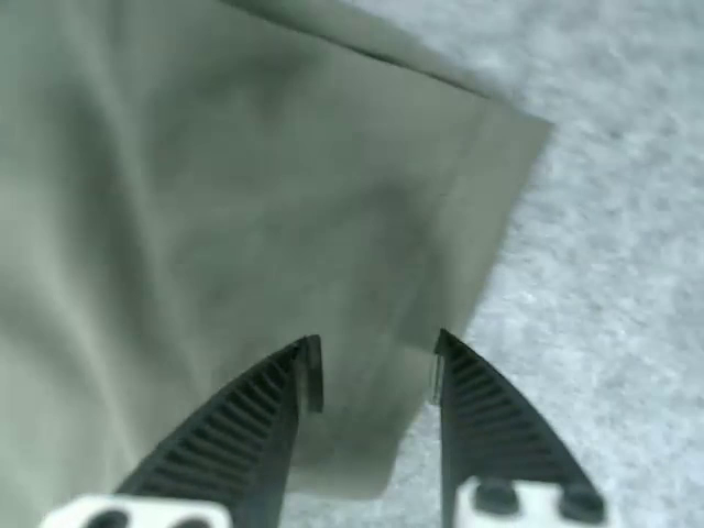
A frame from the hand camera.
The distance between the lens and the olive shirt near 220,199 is 13.6 cm.
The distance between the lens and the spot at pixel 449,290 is 14.2 cm.
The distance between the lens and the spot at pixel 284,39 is 12.7 cm.
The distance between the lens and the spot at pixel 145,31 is 12.7 cm.
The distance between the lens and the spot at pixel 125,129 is 13.4 cm.
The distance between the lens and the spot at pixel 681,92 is 12.5 cm.
